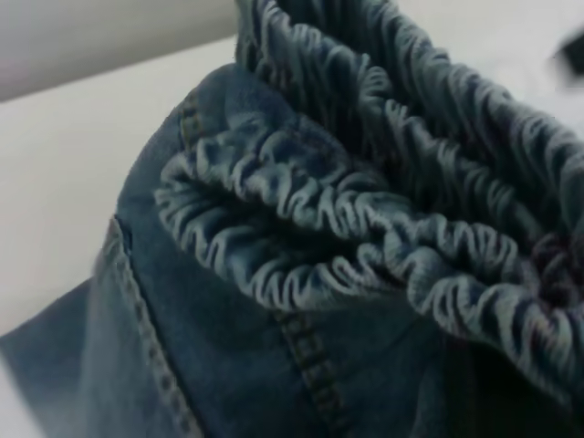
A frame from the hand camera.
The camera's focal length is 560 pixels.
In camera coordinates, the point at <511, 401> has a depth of 9.1 centimeters.
